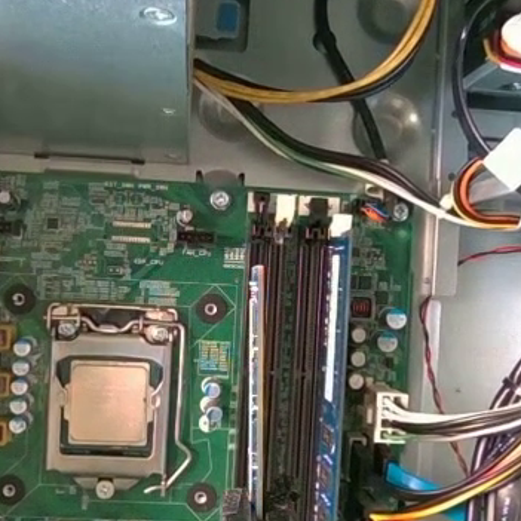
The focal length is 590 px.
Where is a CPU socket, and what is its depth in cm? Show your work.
Location: (115, 354)
Edge pixels: (110, 480), (117, 306)
Size in the image = √((117 − 110)² + (480 − 306)²) = 174 px
Real size ≈ 6.8 cm
Distance from the camera = focal length × real size / size in the image = 590 × 6.8 / 174 = 23.1 cm
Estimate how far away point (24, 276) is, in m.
0.23
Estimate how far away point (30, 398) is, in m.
0.23
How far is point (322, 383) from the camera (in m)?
0.23
